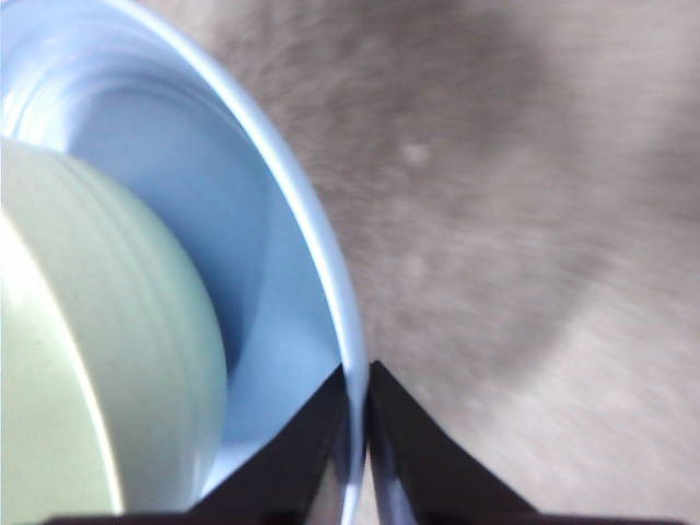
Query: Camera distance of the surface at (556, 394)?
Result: ~16.4 centimeters.
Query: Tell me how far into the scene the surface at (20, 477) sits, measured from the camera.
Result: ~15.2 centimeters.
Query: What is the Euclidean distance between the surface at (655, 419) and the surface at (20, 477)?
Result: ~19.6 centimeters.
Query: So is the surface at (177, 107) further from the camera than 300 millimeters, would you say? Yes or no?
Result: No.
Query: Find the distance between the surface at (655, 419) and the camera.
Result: ~15.0 centimeters.
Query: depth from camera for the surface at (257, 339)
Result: ~15.3 centimeters.
